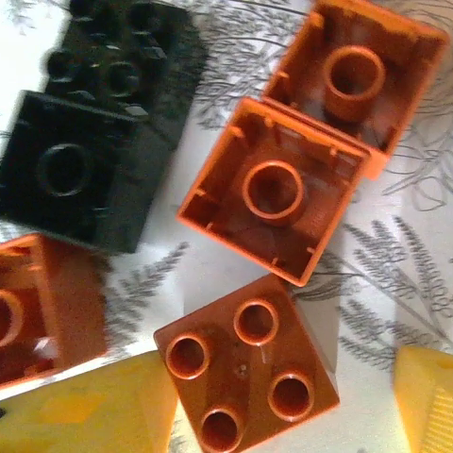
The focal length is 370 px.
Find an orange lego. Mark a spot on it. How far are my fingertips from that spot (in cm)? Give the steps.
Where the fingertips would meet: pixel (287, 366), depth ≈ 9.3 cm
Orange lego: pixel (245, 367), depth ≈ 8.2 cm
Forward = object depth − fingertip depth = 8.2 − 9.3 = -1.1 cm
Right of the fingertips ≈ -0.9 cm
Down from the fingertips ≈ -0.4 cm
Total distance = √(forward² + right² + down²) = √((-1.1)² + (-0.9)² + (-0.4)²) = 1.5 cm
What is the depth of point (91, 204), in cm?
8.4
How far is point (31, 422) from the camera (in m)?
0.060
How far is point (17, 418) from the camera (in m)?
0.061
